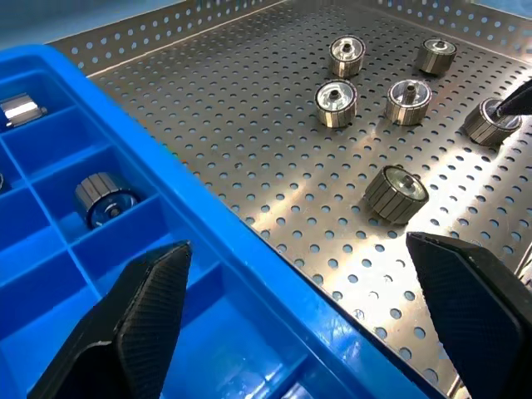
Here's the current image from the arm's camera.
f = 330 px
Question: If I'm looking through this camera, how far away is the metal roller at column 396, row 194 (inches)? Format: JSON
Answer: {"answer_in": 8.8}

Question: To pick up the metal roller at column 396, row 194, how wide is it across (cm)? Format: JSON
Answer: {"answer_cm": 3.7}

